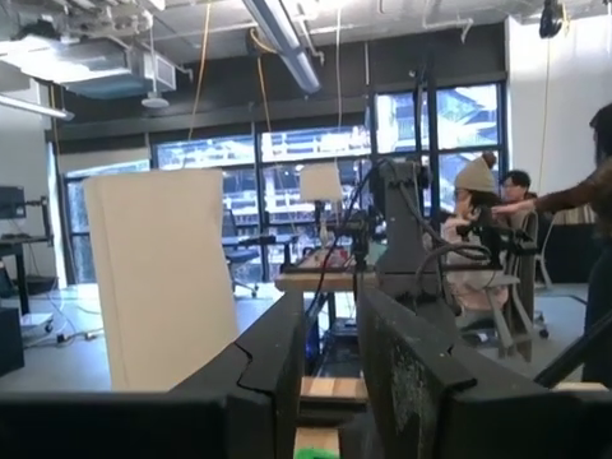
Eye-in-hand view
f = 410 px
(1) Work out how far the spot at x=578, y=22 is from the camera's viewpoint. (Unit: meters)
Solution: 3.93 meters.
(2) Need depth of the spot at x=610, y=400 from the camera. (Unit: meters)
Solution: 0.04 meters.
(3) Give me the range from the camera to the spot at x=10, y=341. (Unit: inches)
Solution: 126 inches.
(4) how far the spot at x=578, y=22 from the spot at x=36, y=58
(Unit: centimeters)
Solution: 537 centimeters.
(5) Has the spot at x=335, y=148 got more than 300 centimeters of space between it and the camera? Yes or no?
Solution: Yes.
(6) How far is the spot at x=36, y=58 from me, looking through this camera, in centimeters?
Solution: 418 centimeters.
